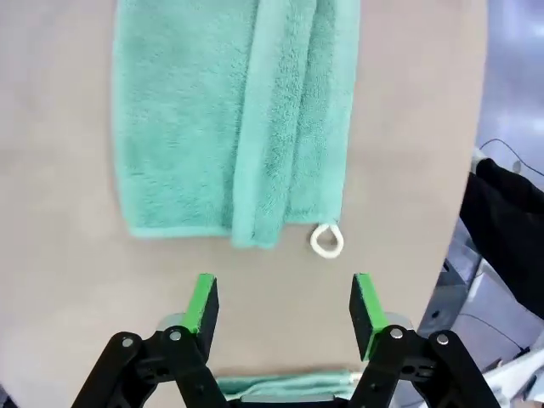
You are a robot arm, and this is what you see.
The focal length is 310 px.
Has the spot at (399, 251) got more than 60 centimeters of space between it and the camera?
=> No
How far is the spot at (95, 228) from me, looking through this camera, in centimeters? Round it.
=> Approximately 22 centimeters
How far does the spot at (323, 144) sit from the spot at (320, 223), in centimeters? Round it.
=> Approximately 7 centimeters
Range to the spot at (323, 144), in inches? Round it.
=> Approximately 9 inches
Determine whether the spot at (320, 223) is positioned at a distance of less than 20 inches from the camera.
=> Yes
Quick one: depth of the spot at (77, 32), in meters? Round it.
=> Approximately 0.16 meters
